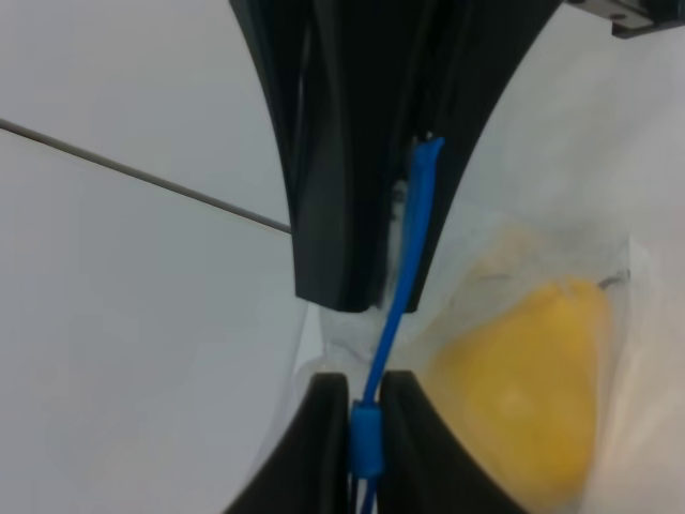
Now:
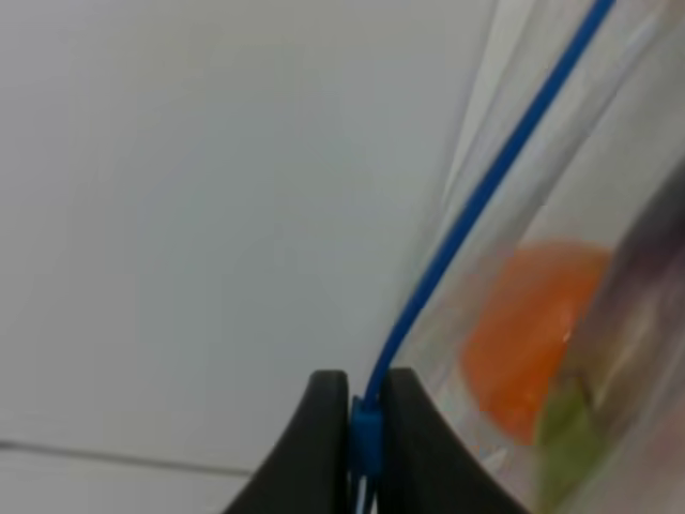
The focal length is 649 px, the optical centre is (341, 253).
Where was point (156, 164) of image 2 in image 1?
out of view
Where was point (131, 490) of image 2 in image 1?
out of view
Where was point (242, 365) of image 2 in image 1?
out of view
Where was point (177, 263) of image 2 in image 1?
out of view
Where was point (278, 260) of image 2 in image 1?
out of view
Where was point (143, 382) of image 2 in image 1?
out of view
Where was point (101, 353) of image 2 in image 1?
out of view
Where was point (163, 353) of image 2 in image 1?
out of view
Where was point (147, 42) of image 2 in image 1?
out of view
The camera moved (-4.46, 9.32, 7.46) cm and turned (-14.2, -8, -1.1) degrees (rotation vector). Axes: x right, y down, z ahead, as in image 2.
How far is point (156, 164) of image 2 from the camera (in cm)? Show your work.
In image 1: out of view, so can't triangulate
Estimated depth ≈ 35.2 cm
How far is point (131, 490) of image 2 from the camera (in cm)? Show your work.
In image 1: out of view, so can't triangulate
Estimated depth ≈ 42.7 cm
